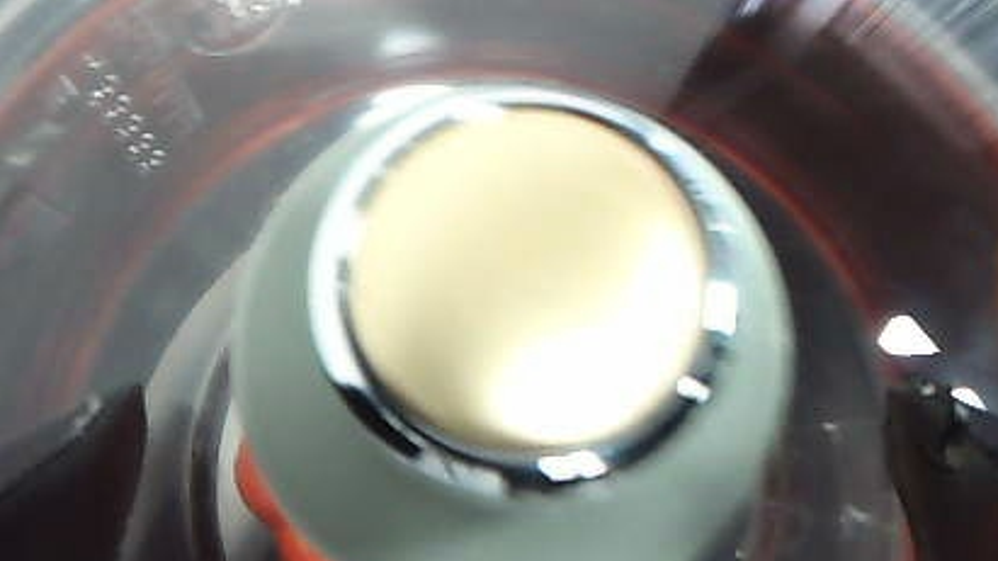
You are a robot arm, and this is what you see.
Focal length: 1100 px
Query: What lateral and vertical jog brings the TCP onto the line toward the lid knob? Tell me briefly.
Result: Just 1 millimeter to the right and 15 millimeters up.
